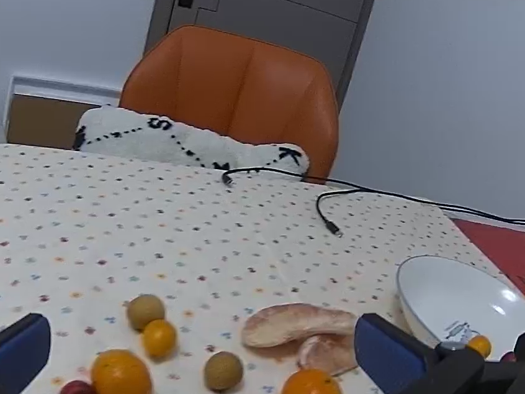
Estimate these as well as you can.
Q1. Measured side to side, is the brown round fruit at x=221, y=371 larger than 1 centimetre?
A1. Yes

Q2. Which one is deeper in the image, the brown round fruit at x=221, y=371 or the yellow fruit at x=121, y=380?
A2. The brown round fruit

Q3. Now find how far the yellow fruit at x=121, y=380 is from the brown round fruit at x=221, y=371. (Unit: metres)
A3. 0.073 metres

